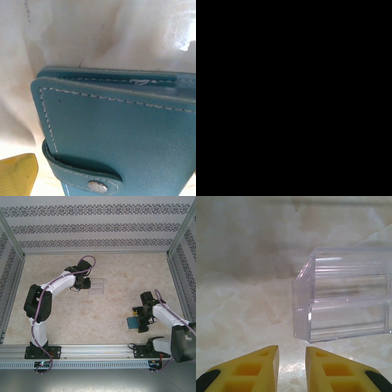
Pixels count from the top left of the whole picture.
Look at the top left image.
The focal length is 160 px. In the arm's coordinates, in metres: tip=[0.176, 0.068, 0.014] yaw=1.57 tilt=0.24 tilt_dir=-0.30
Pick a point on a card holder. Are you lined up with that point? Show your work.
Card holder: at (127, 139)
Spot straight below the gripper: (116, 160)
Offset right in the picture ≈ 0.005 m
Offset up in the picture ≈ 0.036 m
Picture right, in the arm's axes = (cos(yaw), sin(yaw)) = (cos(1.57), sin(1.57)) = (0.001, 1.000)
Picture up, in the arm's axes = (-sin(yaw), cos(yaw)) = (-1.000, 0.001)
Move = offset right * picture right + offset up * picture up = 0.005 * (0.001, 1.000) + 0.036 * (-1.000, 0.001) = (-0.036, 0.005) m
Target = tip + move = (0.176, 0.068) + (-0.036, 0.005) = (0.140, 0.073) m
Distance to move = sqrt((-0.036)^2 + 0.005^2) = 0.036 m
Lined up (within 0.02 m)? 0.036 >= 0.02, so no
